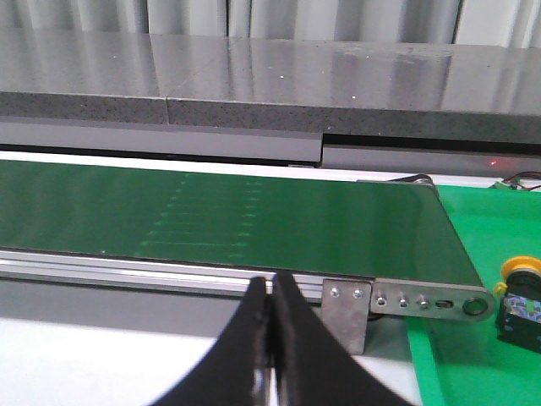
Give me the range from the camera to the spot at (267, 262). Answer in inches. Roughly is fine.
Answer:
~12 in.
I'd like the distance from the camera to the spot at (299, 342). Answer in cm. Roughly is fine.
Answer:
~8 cm.
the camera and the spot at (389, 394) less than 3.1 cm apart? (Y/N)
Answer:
N.
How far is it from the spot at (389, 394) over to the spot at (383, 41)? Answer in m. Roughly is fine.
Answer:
~1.14 m.
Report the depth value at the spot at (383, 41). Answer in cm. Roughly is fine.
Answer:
~109 cm.
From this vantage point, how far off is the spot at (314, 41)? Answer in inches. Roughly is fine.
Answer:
~41 in.
